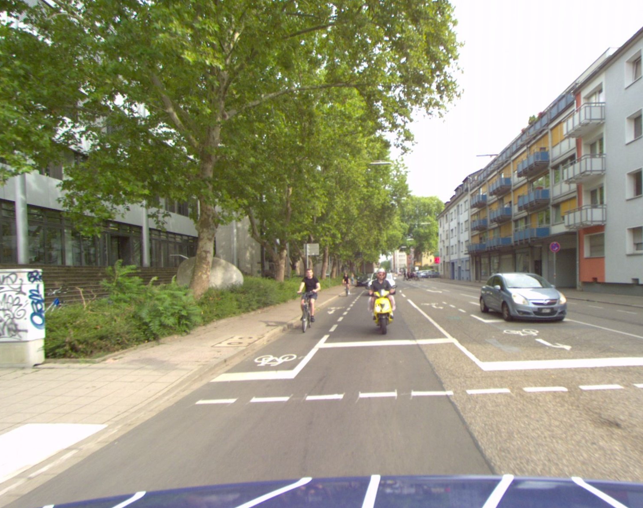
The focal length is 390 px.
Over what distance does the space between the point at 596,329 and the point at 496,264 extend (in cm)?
3252

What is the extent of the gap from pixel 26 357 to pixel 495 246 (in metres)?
35.7

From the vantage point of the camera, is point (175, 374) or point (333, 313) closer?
point (175, 374)

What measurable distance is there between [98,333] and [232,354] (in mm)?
2549

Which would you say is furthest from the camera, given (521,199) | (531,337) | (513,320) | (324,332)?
(521,199)

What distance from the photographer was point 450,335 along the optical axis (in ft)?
32.0

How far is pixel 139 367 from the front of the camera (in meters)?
7.46

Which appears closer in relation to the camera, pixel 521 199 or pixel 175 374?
pixel 175 374

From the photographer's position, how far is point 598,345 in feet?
24.4

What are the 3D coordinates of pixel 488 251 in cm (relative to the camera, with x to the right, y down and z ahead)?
(1917, -31, 4215)

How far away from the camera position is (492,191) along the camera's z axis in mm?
37902

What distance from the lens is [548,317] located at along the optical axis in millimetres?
9718

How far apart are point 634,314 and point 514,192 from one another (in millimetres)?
24523

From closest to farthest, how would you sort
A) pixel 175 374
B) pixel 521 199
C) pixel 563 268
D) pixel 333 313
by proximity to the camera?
pixel 175 374 → pixel 333 313 → pixel 563 268 → pixel 521 199

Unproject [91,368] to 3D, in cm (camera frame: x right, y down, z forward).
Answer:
(-382, 198, 722)

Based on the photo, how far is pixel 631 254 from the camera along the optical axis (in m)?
17.5

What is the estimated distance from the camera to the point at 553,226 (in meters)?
26.1

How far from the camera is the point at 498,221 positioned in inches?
1484

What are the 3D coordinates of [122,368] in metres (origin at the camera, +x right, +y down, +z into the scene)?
(-3.45, 2.05, 7.46)

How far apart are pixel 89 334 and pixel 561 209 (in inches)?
1075

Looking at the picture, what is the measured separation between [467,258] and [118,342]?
51547 mm

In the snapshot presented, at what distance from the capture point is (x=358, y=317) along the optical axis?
1484 centimetres
